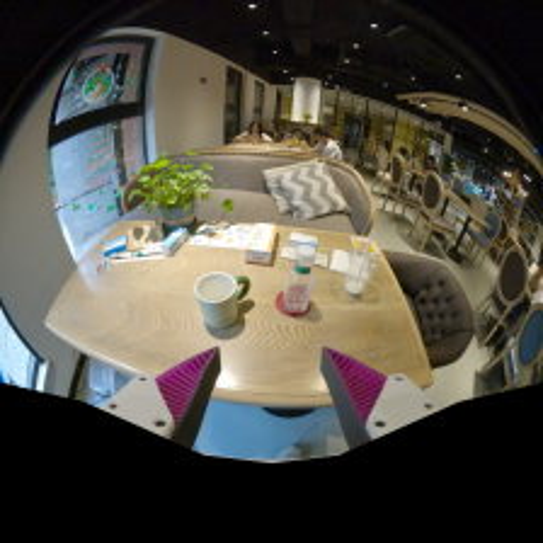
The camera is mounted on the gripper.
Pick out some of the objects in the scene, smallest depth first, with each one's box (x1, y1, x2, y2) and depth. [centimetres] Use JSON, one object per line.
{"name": "clear plastic bottle", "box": [284, 245, 315, 313], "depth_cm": 44.5}
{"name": "white mug", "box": [194, 272, 250, 330], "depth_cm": 47.7}
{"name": "clear drinking glass", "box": [344, 250, 381, 296], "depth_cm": 49.0}
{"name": "green potted plant", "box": [128, 153, 213, 235], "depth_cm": 60.3}
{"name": "blue box", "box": [104, 235, 128, 257], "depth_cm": 62.8}
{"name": "blue box", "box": [160, 228, 189, 257], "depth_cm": 65.1}
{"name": "gray tufted chair", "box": [383, 252, 475, 368], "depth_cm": 77.2}
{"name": "gray chevron pillow", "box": [276, 162, 351, 221], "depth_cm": 131.4}
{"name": "gray sofa", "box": [124, 145, 376, 235], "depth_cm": 154.2}
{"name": "wooden chair", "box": [407, 172, 456, 257], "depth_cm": 174.9}
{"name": "wooden chair", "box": [385, 158, 422, 221], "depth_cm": 241.5}
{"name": "white cylindrical lamp", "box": [291, 78, 322, 124], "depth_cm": 376.6}

